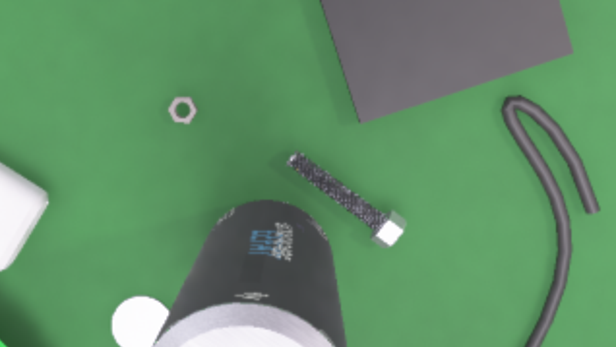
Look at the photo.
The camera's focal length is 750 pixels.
depth reading for the spot at pixel x=142, y=134	29.9 centimetres
depth reading for the nut near x=192, y=109	29.2 centimetres
depth reading for the spot at pixel x=611, y=342	31.4 centimetres
depth reading for the coin near x=138, y=322	30.9 centimetres
depth reading for the spot at pixel x=603, y=346	31.4 centimetres
